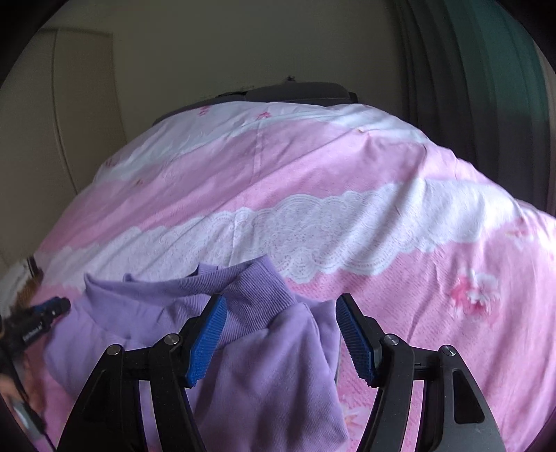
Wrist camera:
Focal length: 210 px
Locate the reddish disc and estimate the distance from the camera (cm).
This photo doesn't show any reddish disc.
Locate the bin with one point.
I can't find the bin in this picture.
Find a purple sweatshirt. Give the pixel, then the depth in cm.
(264, 351), 14.1 centimeters
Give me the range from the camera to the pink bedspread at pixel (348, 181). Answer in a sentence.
The depth is 30.5 centimeters.
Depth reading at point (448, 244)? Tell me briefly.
19.4 centimeters.
